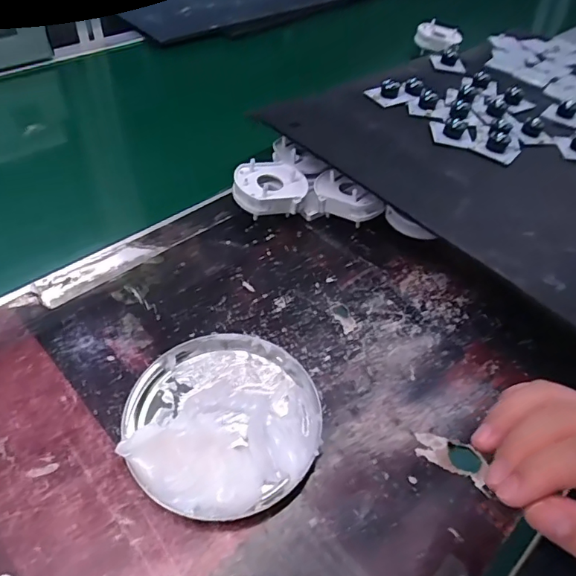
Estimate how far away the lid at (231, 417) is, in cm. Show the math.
Edge pixels: (120, 426), (322, 426)
Physical size ~ 13.6 cm
Size in the image = 322 - 120 = 202 px
Focal length ~ 480 px
Distance from the camera = focal length * physical size / size in the image = 480 * 13.6 / 202 = 32.3 cm
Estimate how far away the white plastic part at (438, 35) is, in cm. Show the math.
Edge pixels: (413, 36), (462, 36)
Physical size ~ 7.9 cm
Size in the image = 462 - 413 = 49 px
Distance from the camera = focal length * physical size / size in the image = 480 * 7.9 / 49 = 77.4 cm
